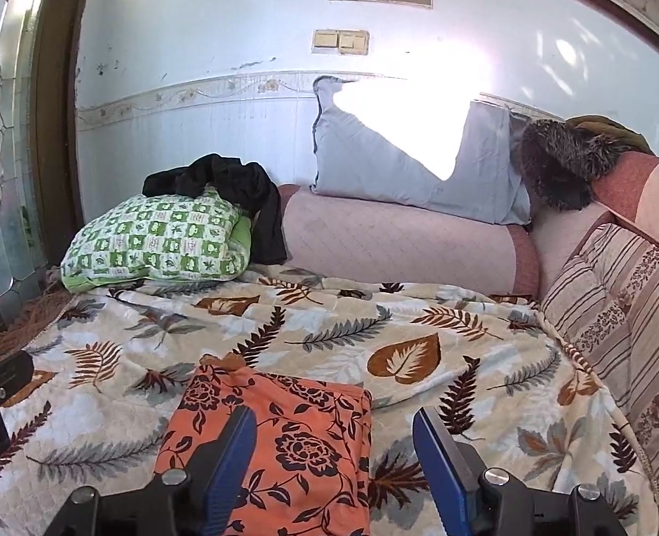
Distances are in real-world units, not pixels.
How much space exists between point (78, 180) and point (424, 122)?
1.32 metres

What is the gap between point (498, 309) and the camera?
29.87 inches

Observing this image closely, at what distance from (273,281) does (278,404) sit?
1.449 feet

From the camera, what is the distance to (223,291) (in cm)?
76.8

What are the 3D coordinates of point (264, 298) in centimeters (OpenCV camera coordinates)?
(-14.8, 6.8, 75.2)

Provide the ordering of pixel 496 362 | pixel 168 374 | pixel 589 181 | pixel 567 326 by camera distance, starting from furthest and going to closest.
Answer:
pixel 589 181, pixel 567 326, pixel 496 362, pixel 168 374

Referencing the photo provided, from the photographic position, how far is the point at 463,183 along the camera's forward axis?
2.890 feet

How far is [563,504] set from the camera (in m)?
0.06

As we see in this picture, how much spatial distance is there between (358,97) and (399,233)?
1.401 feet

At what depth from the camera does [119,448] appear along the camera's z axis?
33.7cm

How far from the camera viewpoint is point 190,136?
3.493 feet

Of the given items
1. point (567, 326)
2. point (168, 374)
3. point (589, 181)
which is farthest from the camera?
point (589, 181)

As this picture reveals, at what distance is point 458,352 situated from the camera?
2.002 ft

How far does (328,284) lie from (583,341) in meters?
0.64

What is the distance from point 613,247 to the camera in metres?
0.61

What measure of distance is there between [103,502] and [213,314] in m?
0.63

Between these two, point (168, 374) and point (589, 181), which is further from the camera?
point (589, 181)

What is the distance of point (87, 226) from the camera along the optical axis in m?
0.74

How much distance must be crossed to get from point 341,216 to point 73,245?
73.2 centimetres

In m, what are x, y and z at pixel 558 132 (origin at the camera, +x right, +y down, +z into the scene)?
(0.659, -0.432, 0.747)

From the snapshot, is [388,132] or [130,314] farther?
[388,132]

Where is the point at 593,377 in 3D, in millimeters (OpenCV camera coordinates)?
(543, 196, 492)

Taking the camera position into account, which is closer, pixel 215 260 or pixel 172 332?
pixel 172 332
